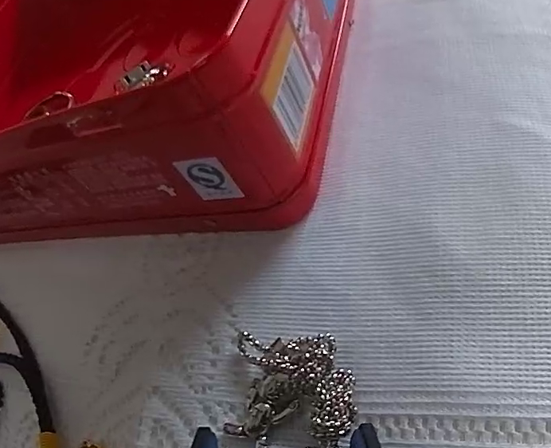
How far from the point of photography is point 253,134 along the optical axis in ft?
0.423

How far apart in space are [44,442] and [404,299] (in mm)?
127

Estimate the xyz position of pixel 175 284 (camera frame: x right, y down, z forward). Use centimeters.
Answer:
(-3.4, 2.0, 16.5)

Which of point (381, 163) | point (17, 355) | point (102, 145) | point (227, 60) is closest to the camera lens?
point (227, 60)

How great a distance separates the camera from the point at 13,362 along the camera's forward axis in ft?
0.559

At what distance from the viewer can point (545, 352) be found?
0.109 metres

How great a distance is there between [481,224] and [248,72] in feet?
0.255

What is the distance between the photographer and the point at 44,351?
17.4 cm

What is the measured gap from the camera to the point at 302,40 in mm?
151

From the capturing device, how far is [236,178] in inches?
5.54

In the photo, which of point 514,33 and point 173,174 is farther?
point 514,33

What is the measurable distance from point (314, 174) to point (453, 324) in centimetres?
6.4

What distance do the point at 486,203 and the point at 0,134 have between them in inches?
5.96

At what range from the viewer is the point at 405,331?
0.127 metres

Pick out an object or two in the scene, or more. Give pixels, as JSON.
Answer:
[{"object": "silver chain", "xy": [318, 405]}]

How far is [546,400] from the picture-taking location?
0.337 ft

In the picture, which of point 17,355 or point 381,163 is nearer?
point 381,163

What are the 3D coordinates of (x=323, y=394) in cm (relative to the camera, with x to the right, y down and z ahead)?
(1.3, 4.5, 12.3)
